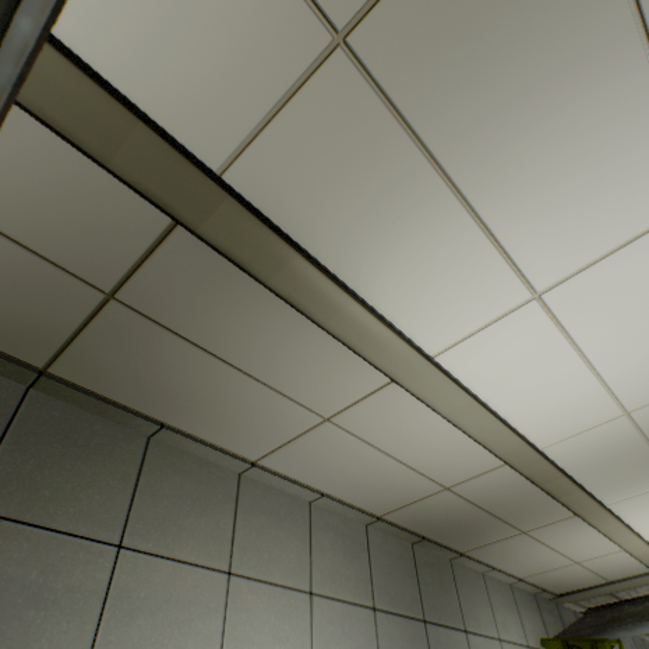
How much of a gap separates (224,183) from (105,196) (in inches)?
13.1

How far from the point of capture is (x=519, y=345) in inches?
66.3

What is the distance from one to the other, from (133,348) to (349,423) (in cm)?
96

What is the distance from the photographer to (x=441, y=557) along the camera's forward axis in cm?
317

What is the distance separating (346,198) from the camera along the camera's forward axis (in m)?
1.27

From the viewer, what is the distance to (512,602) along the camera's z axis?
11.8ft

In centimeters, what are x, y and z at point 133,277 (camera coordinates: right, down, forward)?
(-59, -14, 142)

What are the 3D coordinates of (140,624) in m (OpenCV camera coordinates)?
(-0.65, 1.07, 1.53)

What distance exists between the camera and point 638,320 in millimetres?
1614

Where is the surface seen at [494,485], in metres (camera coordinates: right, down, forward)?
(0.98, 0.93, 2.47)

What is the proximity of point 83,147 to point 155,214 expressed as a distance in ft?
0.75

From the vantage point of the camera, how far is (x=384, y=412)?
195 cm

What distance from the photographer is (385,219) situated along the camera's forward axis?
4.30 ft

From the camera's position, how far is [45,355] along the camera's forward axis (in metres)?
1.64

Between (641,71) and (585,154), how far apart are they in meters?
0.20

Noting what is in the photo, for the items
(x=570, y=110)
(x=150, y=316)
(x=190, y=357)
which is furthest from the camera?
(x=190, y=357)

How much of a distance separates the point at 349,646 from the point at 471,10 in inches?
100

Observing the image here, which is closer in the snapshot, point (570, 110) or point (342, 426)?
point (570, 110)

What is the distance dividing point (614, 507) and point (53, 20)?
347cm

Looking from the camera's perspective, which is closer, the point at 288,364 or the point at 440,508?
the point at 288,364

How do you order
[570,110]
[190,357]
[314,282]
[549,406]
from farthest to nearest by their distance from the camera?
[549,406] → [190,357] → [314,282] → [570,110]

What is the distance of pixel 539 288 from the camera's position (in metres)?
1.50

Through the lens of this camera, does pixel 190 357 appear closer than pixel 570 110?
No
